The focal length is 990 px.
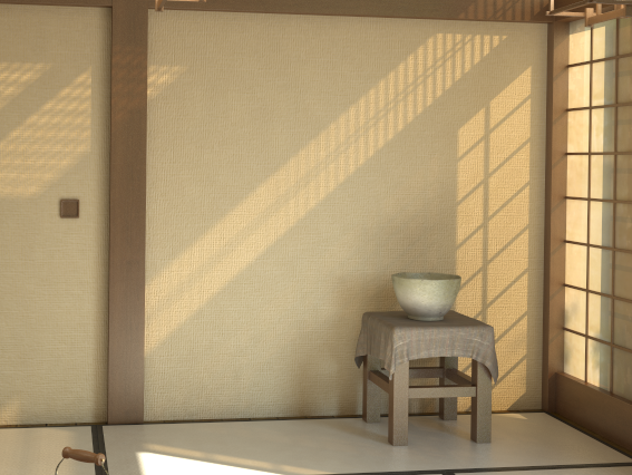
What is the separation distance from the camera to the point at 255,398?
18.1 ft

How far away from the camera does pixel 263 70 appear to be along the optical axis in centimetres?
539

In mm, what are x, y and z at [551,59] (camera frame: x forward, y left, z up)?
(5746, -1340, 1020)

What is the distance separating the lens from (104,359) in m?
5.30

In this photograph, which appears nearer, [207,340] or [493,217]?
[207,340]

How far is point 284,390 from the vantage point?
5558 mm

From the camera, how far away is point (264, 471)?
4564 millimetres

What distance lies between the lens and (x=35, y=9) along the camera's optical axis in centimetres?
506

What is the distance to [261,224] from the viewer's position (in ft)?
17.9

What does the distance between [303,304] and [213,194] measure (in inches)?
31.4

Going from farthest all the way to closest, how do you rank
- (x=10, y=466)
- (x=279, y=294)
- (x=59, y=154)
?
(x=279, y=294) → (x=59, y=154) → (x=10, y=466)

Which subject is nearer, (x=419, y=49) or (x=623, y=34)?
(x=623, y=34)

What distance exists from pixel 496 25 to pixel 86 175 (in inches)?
97.5

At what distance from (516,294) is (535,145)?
34.2 inches

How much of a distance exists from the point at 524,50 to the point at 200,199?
206 centimetres

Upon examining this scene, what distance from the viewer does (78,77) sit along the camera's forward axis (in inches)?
203

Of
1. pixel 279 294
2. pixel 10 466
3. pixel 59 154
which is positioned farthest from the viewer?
pixel 279 294

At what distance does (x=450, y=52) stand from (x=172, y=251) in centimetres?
193

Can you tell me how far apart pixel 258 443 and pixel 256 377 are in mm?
570

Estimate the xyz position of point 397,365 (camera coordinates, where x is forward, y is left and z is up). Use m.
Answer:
(5.00, -0.40, -0.63)

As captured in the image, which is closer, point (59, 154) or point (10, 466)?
point (10, 466)

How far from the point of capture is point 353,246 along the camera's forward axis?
18.4ft

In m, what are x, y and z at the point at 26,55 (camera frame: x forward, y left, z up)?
(5.07, 1.53, 0.96)
